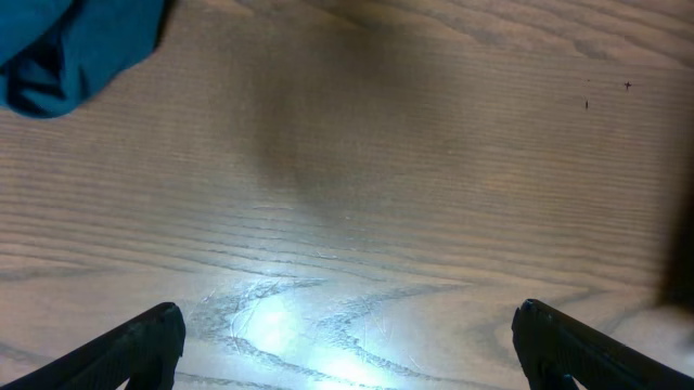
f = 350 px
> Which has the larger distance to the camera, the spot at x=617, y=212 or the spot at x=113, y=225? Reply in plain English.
It would be the spot at x=617, y=212.
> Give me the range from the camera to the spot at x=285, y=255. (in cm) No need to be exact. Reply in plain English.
I'd say 25 centimeters.
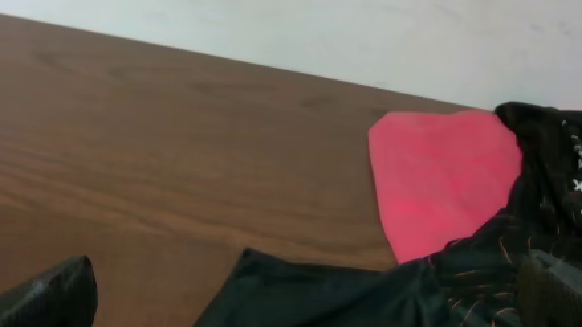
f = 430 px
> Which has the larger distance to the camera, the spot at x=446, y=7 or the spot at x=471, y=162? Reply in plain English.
It would be the spot at x=446, y=7.
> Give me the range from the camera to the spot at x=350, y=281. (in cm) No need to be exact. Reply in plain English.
I'd say 31 centimeters.
